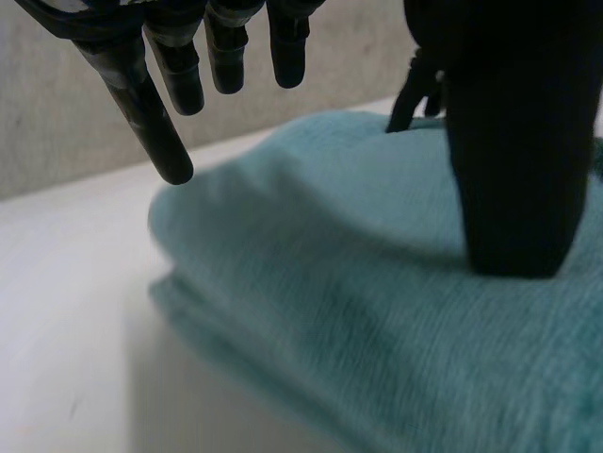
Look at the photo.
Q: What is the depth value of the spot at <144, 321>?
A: Somewhere near 35 centimetres.
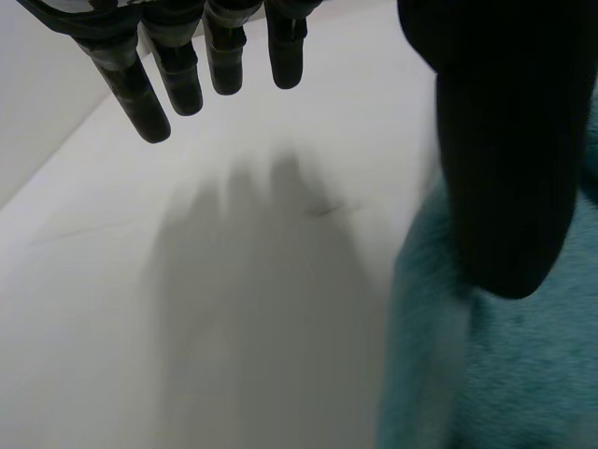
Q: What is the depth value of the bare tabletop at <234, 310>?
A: Somewhere near 16 centimetres.
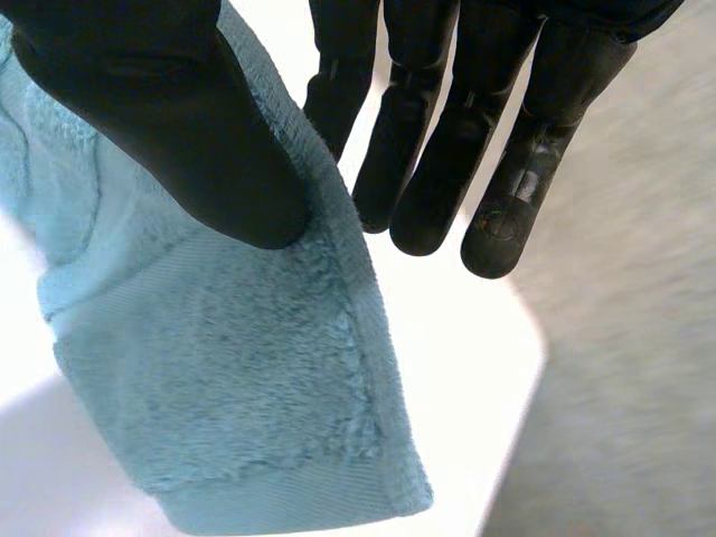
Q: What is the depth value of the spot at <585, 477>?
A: Somewhere near 76 centimetres.
